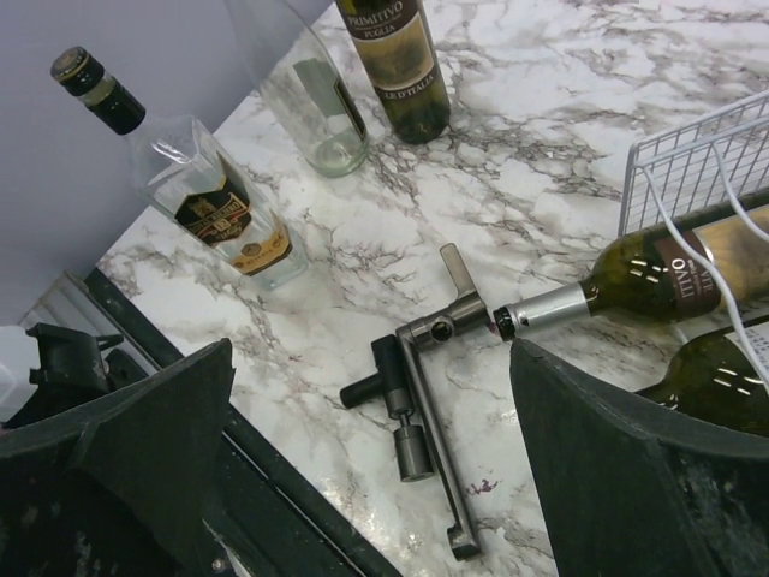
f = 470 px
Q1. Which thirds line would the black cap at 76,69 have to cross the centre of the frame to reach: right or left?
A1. Right

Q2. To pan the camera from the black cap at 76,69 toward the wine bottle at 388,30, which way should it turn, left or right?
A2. Right

